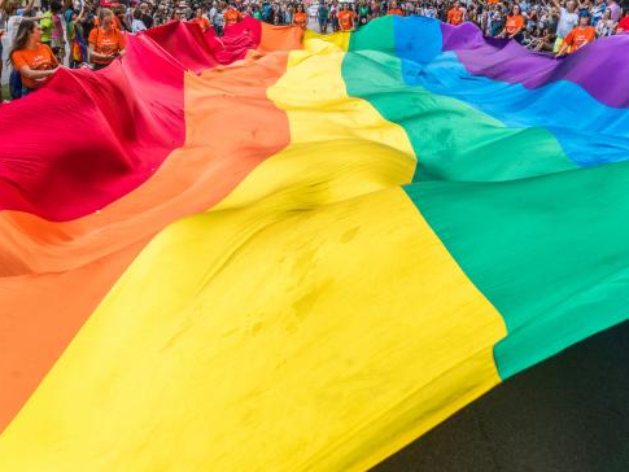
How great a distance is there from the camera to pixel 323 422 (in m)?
1.78

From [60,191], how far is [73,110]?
782 millimetres

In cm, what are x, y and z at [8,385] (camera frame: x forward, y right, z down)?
(219, -107, 52)

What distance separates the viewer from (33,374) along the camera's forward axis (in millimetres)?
2241

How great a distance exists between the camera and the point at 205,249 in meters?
2.58

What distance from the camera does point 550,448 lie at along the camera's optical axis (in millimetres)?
2735

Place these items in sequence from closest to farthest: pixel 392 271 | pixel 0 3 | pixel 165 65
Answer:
pixel 392 271, pixel 165 65, pixel 0 3

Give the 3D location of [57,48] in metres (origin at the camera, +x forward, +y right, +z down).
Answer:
(12.21, -5.03, -3.67)

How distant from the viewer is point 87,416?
1.98m

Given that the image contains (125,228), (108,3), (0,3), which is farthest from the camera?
(108,3)

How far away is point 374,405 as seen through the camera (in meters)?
1.79

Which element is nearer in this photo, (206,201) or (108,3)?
(206,201)

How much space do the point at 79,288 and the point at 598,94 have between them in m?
5.11

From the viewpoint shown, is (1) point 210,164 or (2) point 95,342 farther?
(1) point 210,164

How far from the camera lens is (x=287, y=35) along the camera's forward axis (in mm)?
11647

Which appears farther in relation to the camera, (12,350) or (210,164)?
(210,164)

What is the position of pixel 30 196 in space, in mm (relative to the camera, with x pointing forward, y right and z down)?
(3793, -1724, -240)

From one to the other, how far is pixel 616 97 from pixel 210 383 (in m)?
5.11

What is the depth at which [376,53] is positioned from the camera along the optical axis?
9.26 metres

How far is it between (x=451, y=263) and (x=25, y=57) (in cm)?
578

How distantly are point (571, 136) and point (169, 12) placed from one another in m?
18.7

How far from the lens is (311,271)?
230 cm

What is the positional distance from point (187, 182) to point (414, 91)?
3.02 meters
